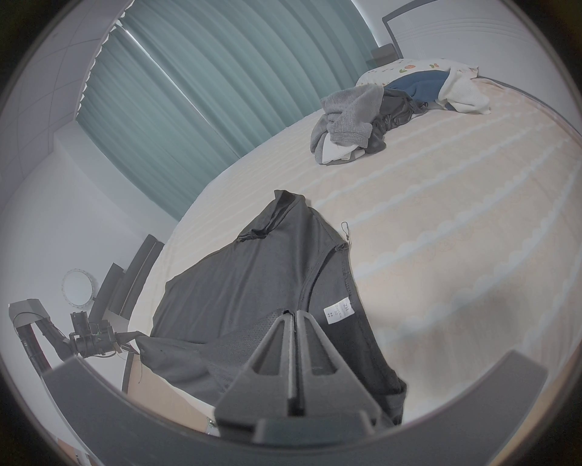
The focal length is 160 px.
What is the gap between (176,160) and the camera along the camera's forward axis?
1.46 m

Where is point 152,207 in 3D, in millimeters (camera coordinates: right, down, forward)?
(-2057, -375, 1847)

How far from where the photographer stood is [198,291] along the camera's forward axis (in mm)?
337

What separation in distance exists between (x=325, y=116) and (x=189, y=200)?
2.12 m

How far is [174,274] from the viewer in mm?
508

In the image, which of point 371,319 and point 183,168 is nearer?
point 371,319

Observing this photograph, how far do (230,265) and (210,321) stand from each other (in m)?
0.12

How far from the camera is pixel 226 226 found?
0.48m

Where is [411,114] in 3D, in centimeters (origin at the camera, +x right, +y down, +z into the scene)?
(31.8, -31.2, 28.7)

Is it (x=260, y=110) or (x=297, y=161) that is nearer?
(x=297, y=161)

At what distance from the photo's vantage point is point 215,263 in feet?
1.21

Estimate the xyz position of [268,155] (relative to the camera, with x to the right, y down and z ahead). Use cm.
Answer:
(-11.4, -40.4, 75.9)

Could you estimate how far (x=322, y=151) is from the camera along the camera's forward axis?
35.2 centimetres

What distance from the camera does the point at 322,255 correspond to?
0.21m

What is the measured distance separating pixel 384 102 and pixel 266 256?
1.483 ft

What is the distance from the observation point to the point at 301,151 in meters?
0.53

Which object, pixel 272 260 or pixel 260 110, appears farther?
pixel 260 110

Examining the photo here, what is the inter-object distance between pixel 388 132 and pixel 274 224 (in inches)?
14.45

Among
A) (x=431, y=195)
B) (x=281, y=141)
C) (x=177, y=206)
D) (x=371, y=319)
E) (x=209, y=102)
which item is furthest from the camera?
(x=177, y=206)

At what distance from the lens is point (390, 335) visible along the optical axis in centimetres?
11.6

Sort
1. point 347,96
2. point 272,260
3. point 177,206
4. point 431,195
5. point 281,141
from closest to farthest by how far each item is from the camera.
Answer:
point 431,195
point 272,260
point 347,96
point 281,141
point 177,206

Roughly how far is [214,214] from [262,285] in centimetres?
52.3

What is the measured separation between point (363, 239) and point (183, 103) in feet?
6.14
